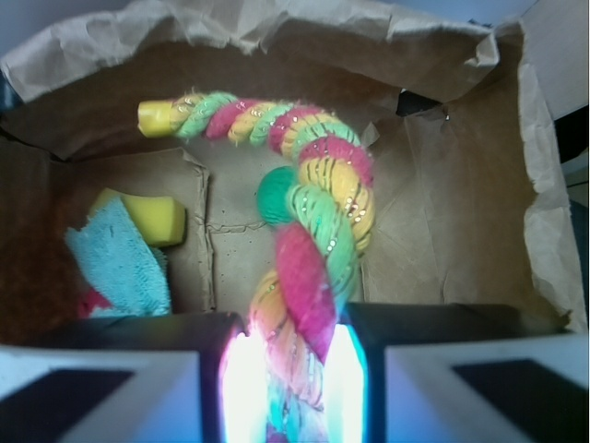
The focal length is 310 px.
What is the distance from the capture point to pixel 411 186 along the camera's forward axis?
0.210 metres

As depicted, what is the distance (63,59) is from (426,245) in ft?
0.725

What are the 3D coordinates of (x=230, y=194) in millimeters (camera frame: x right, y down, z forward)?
(-33, -21, 202)

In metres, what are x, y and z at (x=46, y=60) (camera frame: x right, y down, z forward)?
(-0.082, -0.058, 0.098)

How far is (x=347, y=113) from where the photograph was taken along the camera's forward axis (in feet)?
0.676

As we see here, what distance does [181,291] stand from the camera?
0.628ft

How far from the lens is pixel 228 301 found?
0.629 ft

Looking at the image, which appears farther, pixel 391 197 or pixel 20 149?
pixel 391 197

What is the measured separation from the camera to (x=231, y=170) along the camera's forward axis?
0.202 metres

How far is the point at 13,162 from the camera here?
14.3 cm

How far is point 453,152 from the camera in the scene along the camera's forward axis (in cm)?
18.8

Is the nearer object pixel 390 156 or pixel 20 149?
pixel 20 149

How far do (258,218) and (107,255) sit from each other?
3.56 inches

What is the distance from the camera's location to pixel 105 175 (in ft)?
0.629

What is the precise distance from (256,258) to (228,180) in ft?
0.181

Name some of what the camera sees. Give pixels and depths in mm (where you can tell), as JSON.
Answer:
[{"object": "yellow sponge", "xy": [161, 219], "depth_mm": 172}, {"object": "multicolored rope", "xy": [324, 184]}, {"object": "light blue cloth", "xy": [123, 262], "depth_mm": 146}, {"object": "green ball", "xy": [277, 195]}]

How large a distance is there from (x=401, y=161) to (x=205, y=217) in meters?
0.140
